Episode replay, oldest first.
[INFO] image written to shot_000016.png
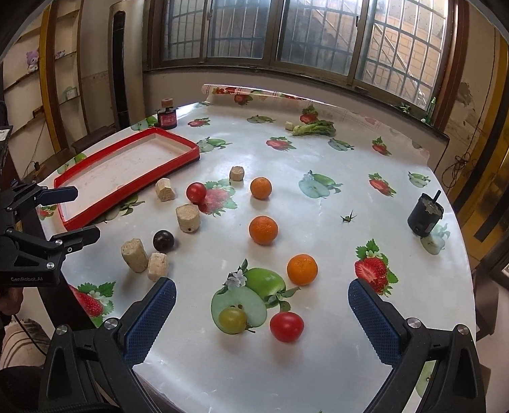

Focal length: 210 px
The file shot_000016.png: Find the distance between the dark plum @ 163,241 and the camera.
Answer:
23.2 centimeters, roughly.
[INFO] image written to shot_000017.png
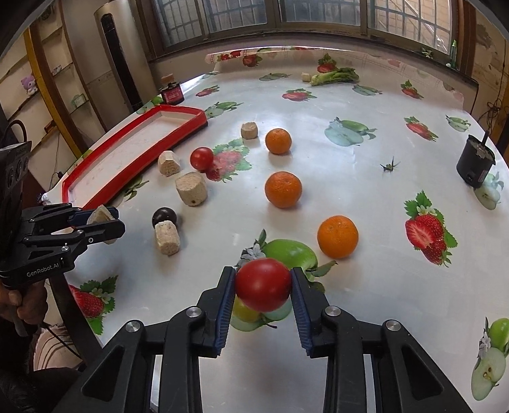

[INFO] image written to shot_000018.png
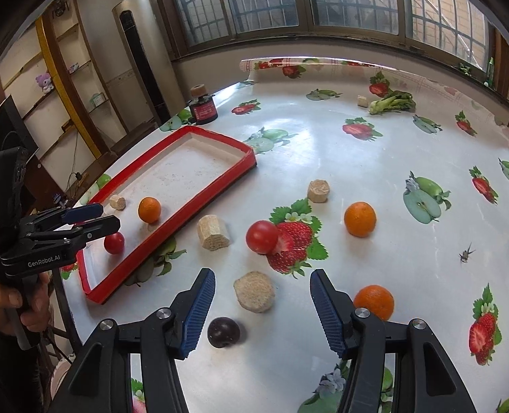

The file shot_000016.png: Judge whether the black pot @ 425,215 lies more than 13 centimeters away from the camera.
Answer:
yes
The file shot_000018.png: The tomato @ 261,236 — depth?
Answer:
Close to 19.1 centimeters.
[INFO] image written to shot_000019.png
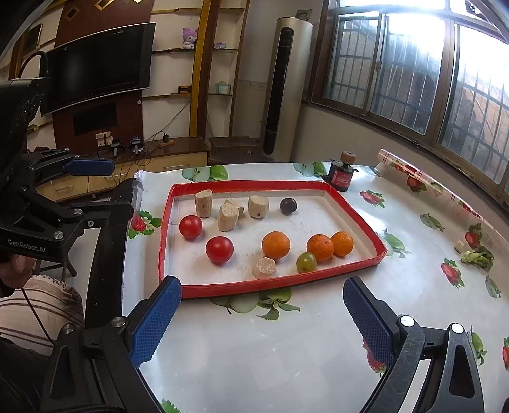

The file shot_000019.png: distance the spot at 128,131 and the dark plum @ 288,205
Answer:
roughly 202.5 centimeters
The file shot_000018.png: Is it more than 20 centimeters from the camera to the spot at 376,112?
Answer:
yes
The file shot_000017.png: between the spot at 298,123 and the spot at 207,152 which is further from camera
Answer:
That's the spot at 298,123.
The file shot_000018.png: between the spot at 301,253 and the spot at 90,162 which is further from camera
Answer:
the spot at 90,162
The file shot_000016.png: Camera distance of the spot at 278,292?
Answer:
It's roughly 21.7 centimeters from the lens.
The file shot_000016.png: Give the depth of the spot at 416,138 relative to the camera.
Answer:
Roughly 101.1 centimeters.
